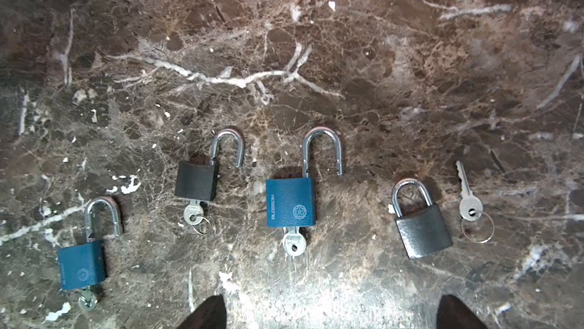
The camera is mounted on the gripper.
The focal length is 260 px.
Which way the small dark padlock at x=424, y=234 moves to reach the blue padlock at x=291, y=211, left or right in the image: left.
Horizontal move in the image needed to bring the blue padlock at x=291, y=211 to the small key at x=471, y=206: right.
